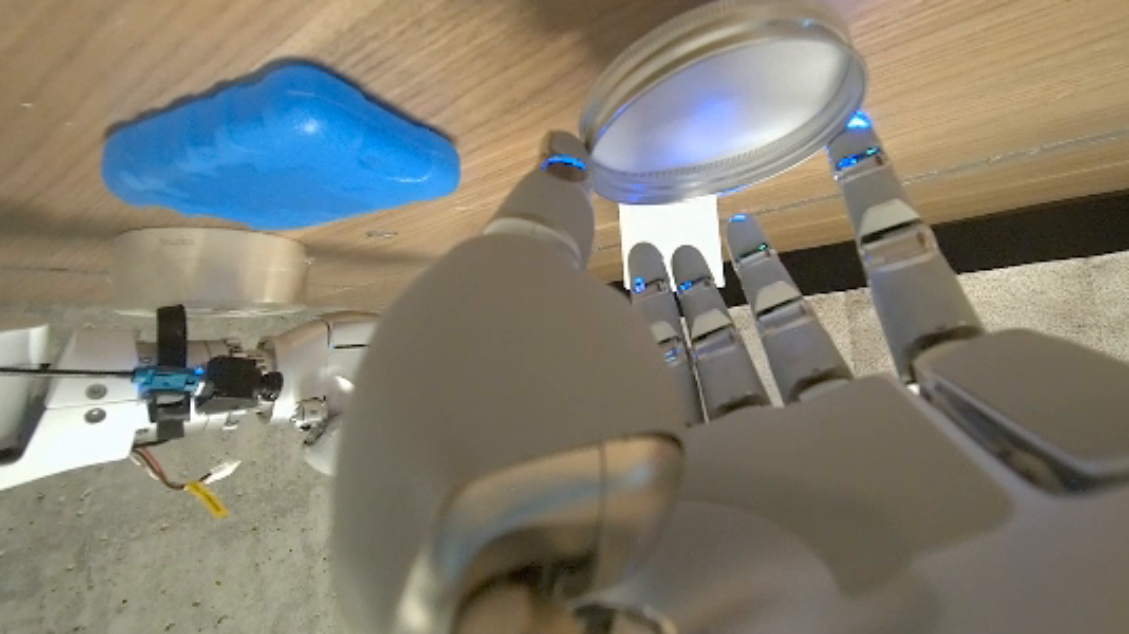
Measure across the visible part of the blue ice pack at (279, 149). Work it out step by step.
True size ≈ 12.6 cm
Opposite edges: (110, 189), (406, 120)
Apparent size = √((406 − 110)² + (189 − 120)²) = 304 px
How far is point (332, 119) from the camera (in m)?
0.167
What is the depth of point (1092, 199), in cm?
47.1
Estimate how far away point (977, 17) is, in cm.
17.2
